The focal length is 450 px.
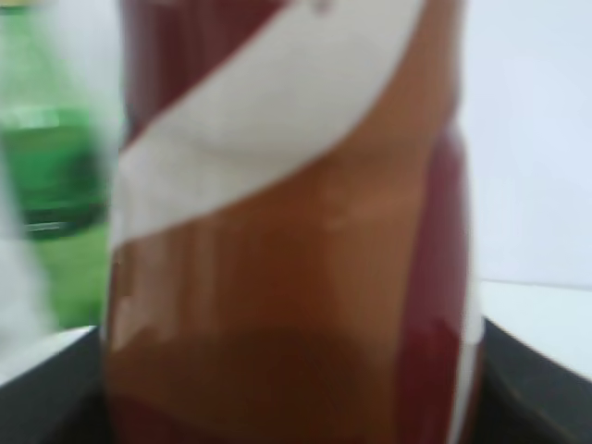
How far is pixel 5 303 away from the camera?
31.9 centimetres

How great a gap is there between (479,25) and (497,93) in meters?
0.054

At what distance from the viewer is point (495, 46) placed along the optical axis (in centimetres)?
34.7

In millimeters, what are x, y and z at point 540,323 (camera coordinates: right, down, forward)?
(158, 77, 299)

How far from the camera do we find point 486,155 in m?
0.383

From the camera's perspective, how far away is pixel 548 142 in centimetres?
35.3

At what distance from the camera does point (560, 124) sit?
34.3cm

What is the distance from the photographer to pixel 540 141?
1.167 ft

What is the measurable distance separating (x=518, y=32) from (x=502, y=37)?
11mm

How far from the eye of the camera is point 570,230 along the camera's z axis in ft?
1.180

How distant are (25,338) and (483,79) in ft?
1.244

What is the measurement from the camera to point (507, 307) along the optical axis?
1.024ft

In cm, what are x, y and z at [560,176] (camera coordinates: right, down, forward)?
(20.4, -2.3, 35.7)

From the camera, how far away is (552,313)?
1.004ft

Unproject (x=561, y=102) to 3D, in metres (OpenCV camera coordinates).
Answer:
(0.193, -0.076, 0.337)

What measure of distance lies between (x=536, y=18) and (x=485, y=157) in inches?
4.36
